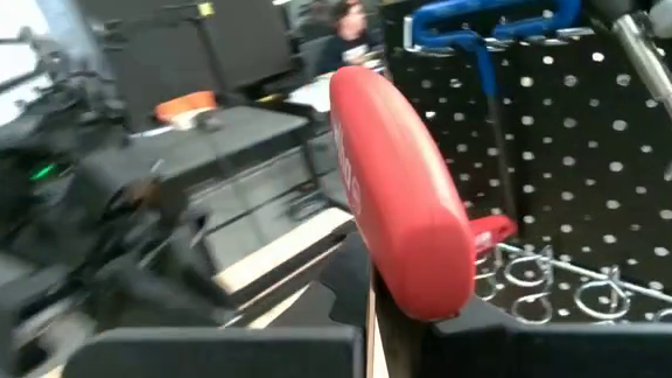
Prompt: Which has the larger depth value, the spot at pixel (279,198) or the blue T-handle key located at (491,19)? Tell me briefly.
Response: The spot at pixel (279,198) is the more distant one.

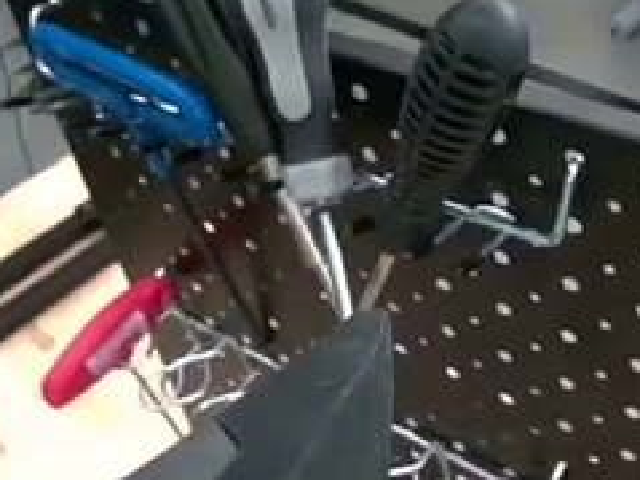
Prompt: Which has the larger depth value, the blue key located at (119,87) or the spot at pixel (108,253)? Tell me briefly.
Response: The spot at pixel (108,253) is the more distant one.

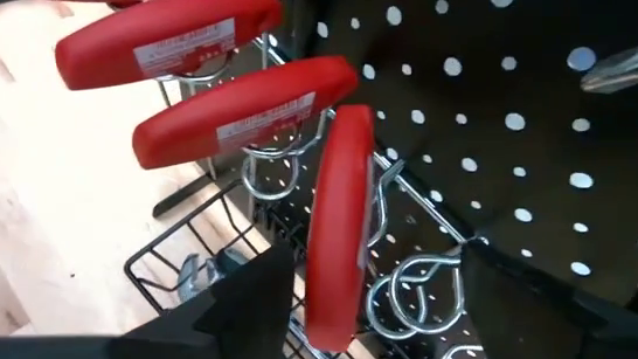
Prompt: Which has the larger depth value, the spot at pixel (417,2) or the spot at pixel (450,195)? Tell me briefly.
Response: The spot at pixel (450,195) is the more distant one.

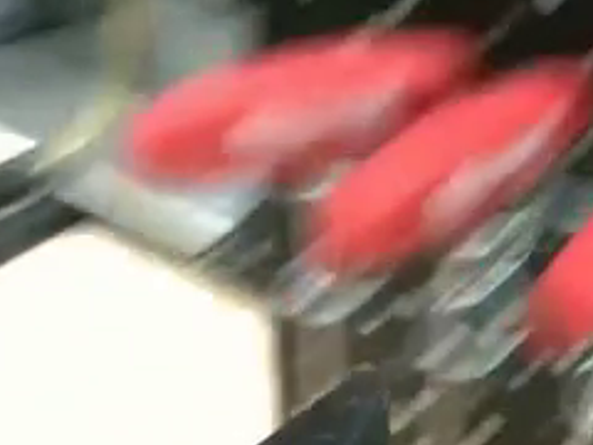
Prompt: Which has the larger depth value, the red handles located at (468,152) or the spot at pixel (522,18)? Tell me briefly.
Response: The spot at pixel (522,18) is the more distant one.

